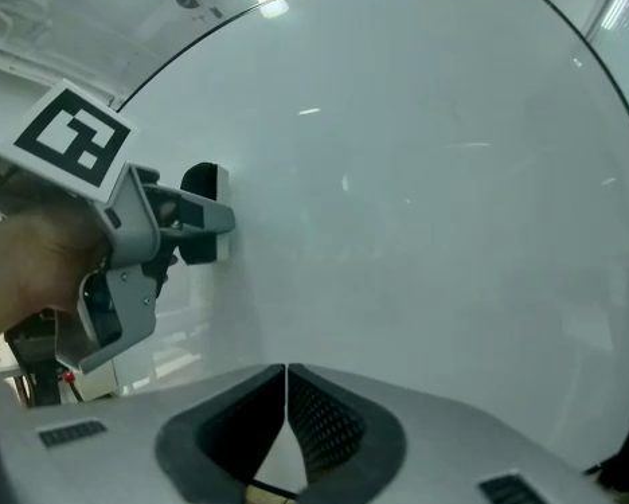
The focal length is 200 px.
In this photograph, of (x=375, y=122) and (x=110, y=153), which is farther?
(x=375, y=122)

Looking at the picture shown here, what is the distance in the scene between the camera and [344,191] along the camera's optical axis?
19.3 cm

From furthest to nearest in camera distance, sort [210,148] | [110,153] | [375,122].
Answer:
[210,148] → [375,122] → [110,153]

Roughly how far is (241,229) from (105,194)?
14.5cm

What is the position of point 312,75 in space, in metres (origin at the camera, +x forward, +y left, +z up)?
(0.214, -0.005, 0.221)

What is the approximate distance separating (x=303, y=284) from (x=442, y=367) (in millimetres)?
152

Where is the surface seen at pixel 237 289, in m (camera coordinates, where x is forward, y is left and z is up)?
(0.215, 0.087, -0.043)

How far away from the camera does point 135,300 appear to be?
99 millimetres

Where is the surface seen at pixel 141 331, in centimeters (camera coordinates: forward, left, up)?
(9.9, 11.3, -5.2)

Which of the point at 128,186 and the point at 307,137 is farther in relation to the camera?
the point at 307,137

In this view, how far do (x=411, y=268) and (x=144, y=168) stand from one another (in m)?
0.220

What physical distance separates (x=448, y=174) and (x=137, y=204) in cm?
24.6

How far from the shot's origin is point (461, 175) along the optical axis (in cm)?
16.6

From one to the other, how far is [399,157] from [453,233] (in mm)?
83

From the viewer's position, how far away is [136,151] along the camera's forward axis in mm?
317

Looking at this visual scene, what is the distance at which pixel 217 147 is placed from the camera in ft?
0.796

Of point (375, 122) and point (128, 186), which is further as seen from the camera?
point (375, 122)

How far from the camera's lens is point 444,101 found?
0.173 m

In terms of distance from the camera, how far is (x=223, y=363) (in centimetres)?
21.3

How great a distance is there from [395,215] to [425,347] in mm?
119

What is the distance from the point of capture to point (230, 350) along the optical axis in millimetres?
212

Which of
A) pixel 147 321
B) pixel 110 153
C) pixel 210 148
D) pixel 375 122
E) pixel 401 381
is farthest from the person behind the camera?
pixel 210 148

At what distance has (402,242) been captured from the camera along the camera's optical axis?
17.6cm
